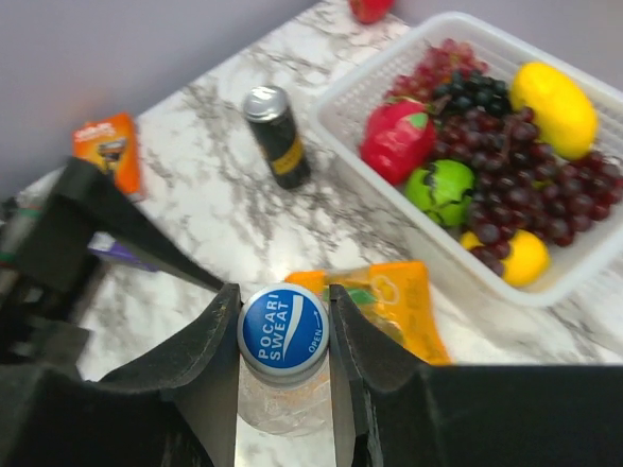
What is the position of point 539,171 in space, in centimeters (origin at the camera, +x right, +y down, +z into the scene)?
(23.5, -6.4, 43.2)

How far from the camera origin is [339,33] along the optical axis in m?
0.732

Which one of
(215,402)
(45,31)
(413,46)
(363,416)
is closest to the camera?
(363,416)

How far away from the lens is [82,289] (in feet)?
0.802

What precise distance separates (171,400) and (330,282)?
376mm

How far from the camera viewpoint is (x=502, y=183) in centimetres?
42.7

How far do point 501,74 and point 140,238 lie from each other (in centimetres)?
49.5

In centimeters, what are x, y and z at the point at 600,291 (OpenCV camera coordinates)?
(31.9, 6.4, 46.0)

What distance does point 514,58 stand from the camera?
511 mm

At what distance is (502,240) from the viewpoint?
0.412 meters

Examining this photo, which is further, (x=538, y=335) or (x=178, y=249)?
(x=538, y=335)

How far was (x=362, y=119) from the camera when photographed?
56.4cm

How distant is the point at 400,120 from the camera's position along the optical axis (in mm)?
488

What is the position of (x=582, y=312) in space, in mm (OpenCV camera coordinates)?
(294, 86, 452)

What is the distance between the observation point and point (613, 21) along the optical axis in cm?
44.0

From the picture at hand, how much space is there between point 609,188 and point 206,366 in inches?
19.48

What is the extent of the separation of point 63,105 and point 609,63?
769 millimetres

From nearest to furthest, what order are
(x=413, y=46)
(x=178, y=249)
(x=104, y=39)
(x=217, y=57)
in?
(x=178, y=249) < (x=413, y=46) < (x=104, y=39) < (x=217, y=57)

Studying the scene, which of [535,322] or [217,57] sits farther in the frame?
[217,57]

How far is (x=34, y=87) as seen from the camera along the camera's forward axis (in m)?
0.629

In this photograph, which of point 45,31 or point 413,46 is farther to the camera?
point 45,31

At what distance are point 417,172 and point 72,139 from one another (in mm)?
599

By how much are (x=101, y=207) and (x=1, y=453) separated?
191 millimetres
